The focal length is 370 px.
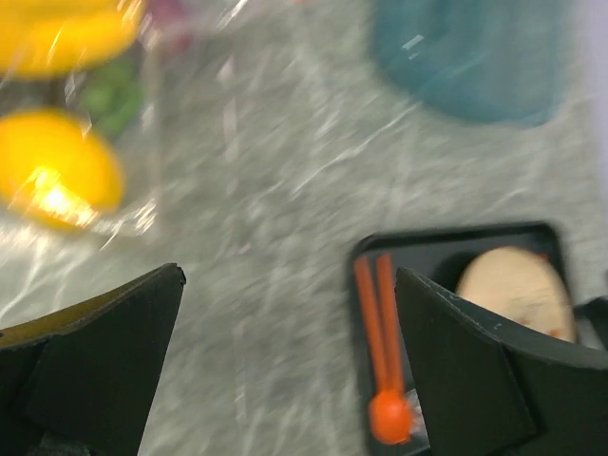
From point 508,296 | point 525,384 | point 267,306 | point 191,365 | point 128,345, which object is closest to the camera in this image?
point 525,384

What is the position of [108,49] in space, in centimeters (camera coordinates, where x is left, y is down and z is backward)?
(11.2, -10.5, -21.3)

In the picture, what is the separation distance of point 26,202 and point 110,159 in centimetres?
5.4

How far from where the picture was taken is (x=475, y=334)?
3.29 inches

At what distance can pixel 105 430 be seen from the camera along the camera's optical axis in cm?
9.4

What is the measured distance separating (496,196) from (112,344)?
0.489 metres

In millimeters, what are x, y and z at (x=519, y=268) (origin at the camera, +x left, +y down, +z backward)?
(-262, 46, -447)

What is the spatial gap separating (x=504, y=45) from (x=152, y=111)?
1.613 feet

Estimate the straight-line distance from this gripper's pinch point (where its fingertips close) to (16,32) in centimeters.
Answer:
17.9

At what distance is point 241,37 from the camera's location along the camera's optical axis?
34.8 centimetres

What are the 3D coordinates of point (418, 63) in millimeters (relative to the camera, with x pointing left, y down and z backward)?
(-138, -200, -441)

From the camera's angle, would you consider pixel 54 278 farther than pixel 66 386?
Yes

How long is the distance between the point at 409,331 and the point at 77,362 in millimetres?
103

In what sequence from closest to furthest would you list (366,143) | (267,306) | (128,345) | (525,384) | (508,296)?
(525,384) < (128,345) < (267,306) < (366,143) < (508,296)

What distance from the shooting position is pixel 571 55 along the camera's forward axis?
593 millimetres

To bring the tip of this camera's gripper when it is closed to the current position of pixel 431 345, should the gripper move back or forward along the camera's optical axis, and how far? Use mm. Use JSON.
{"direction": "back", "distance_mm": 39}

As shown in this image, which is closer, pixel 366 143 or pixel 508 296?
pixel 366 143

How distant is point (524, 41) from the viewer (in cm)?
54.3

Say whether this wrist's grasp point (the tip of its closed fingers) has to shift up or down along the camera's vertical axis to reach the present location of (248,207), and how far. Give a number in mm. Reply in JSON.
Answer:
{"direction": "up", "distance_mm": 38}

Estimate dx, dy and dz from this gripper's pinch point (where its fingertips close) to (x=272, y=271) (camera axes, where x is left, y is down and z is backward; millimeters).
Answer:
(21, 19, -185)

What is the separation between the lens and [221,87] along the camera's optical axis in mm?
334

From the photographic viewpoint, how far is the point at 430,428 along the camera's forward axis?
0.109 meters

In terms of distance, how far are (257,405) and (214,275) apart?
116 mm

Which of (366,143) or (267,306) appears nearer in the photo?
(267,306)

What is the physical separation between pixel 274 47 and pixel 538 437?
1.228 ft

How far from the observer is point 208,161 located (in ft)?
1.054

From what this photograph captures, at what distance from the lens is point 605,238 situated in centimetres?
57.7
